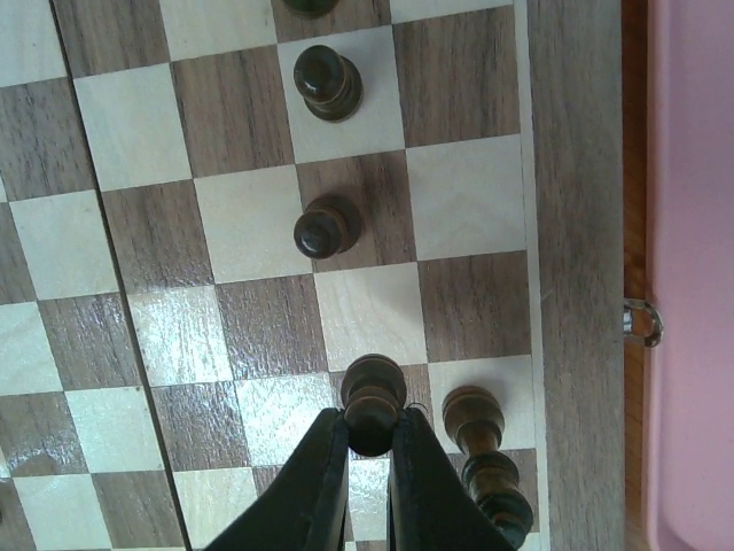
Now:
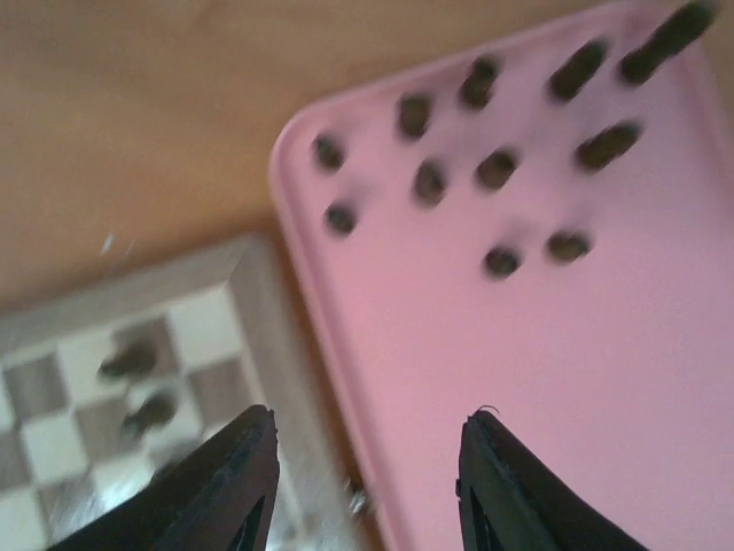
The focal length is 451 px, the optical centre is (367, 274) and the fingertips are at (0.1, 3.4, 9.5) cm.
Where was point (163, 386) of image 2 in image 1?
[350, 47]
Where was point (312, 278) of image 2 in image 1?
out of view
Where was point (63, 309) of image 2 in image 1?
out of view
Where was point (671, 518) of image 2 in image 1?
out of view
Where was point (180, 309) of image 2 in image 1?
out of view
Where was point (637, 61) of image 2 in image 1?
out of view
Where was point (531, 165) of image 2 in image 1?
out of view
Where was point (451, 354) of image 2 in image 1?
out of view
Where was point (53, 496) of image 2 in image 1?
[129, 213]
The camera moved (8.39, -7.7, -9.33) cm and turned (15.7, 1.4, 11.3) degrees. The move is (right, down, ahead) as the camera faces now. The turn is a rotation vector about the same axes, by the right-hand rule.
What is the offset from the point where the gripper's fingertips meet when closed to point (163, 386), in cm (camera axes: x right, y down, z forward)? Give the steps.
Match in image 1: (350, 47)
Lens distortion: small
With the camera's turn undone = (350, 47) rotated by (-15.7, -1.4, -11.3) degrees = (312, 193)
Parallax in y = 193 - 386 = -193 px
Pixels from centre = 193 - 274 = -81 px
Depth = (focal length * move down - pixels from centre * move ahead) / parallax = (451 * (-7.7) - (-81) * (-9.33)) / (-193) = (-3472.7 - 755.73) / (-193) = -4228.43 / (-193) = 21.9 cm
Right of the camera = (x - centre x) * depth / focal length = (163 - 367) * 21.9 / 451 = -9.9 cm
Down from the camera = (y - centre y) * depth / focal length = (386 - 274) * 21.9 / 451 = 5.4 cm
From the fingertips = (right, down, depth) - fingertips = (-9.9, 5.4, 21.9) - (0.1, 3.4, 9.5) = (-10.0, 2.0, 12.4) cm
Between the fingers? no
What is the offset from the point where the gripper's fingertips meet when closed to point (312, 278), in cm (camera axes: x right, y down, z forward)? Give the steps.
Match in image 1: out of view, so can't triangulate
Depth ~ 22.9 cm
Right of the camera = (x - centre x) * depth / focal length = (312 - 367) * 22.9 / 451 = -2.8 cm
Down from the camera = (y - centre y) * depth / focal length = (278 - 274) * 22.9 / 451 = 0.2 cm
From the fingertips = (right, down, depth) - fingertips = (-2.8, 0.2, 22.9) - (0.1, 3.4, 9.5) = (-2.9, -3.2, 13.4) cm
Between the fingers? no
